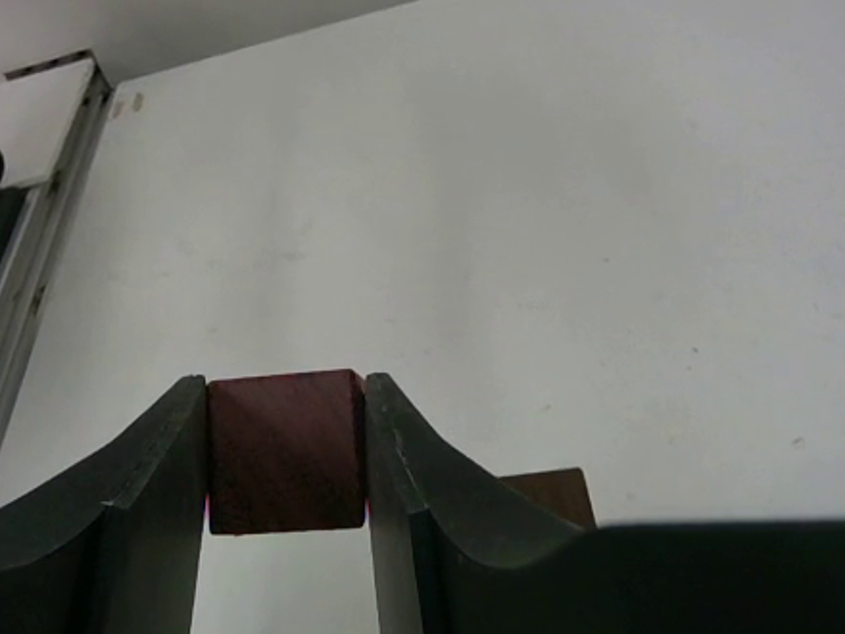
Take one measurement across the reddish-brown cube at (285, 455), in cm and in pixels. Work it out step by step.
Real size ≈ 2.9 cm
Edges: (283, 374), (287, 530)
Size in pixels = √((287 - 283)² + (530 - 374)²) = 156 px
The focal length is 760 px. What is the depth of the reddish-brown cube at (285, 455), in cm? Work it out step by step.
Depth = focal length × real size / size in pixels = 760 × 2.9 / 156 = 14.1 cm
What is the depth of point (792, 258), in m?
0.341
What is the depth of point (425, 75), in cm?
53.6
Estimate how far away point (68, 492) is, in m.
0.089
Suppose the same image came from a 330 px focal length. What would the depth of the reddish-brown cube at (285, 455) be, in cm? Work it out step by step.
Depth = focal length × real size / size in pixels = 330 × 2.9 / 156 = 6.1 cm
